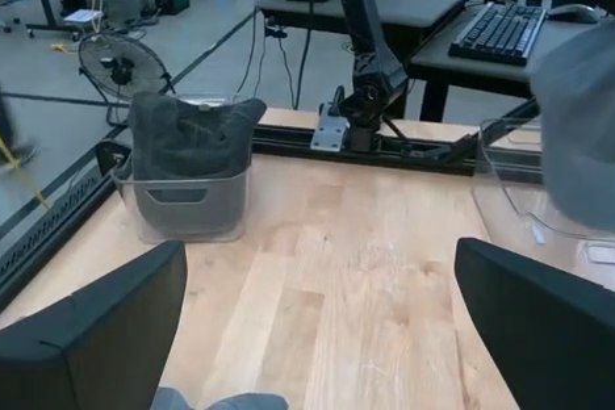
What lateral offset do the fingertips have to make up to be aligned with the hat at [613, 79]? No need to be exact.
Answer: right by 29 centimeters
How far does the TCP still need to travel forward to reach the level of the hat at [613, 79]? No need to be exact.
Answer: roughly 29 centimeters
